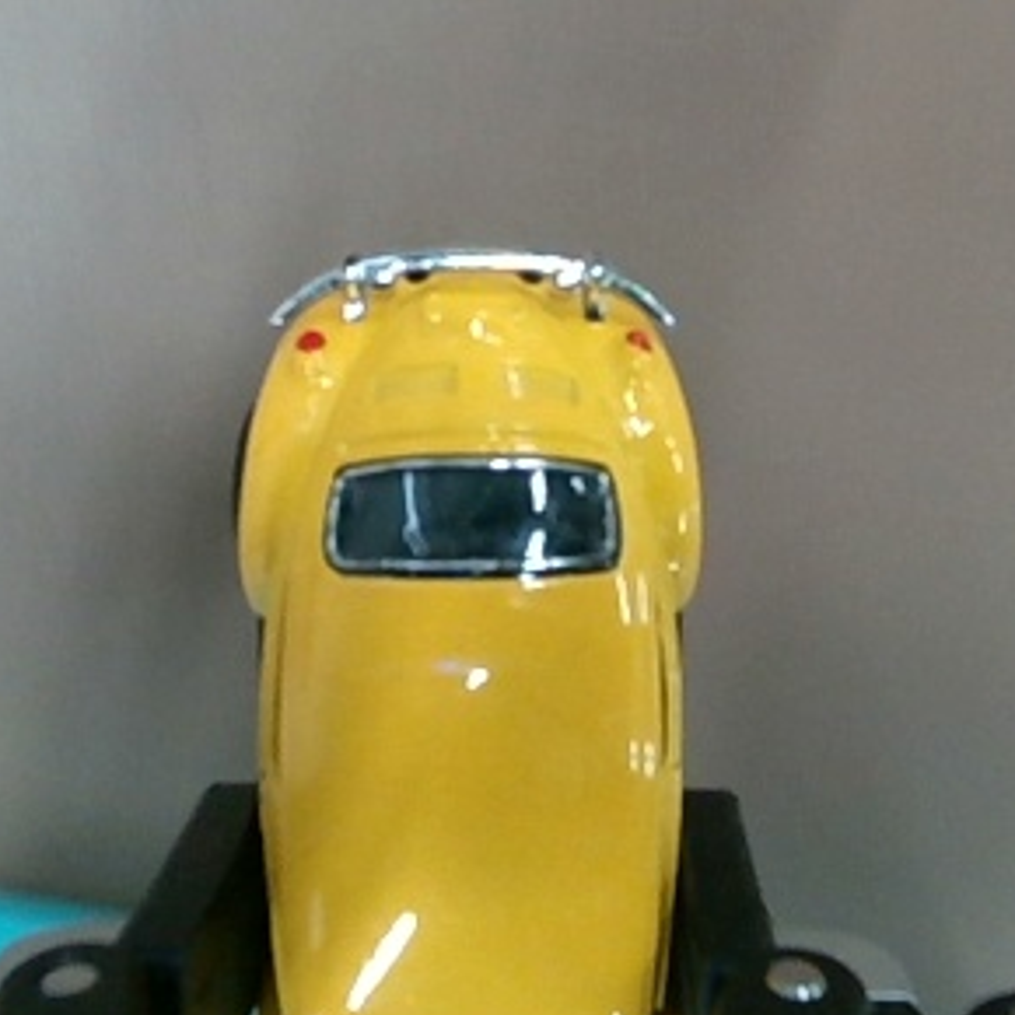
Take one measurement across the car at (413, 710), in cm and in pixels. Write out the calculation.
Real size ≈ 4.1 cm
Opposite edges: (260, 710), (680, 710)
Apparent size = 680 − 260 = 420 px
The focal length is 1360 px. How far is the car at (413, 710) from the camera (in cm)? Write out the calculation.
Depth = focal length × real size / apparent size = 1360 × 4.1 / 420 = 13.3 cm
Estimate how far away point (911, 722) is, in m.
0.31
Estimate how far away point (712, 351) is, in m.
0.29
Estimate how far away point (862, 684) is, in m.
0.31
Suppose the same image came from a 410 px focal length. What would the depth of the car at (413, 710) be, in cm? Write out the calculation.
Depth = focal length × real size / apparent size = 410 × 4.1 / 420 = 4.0 cm
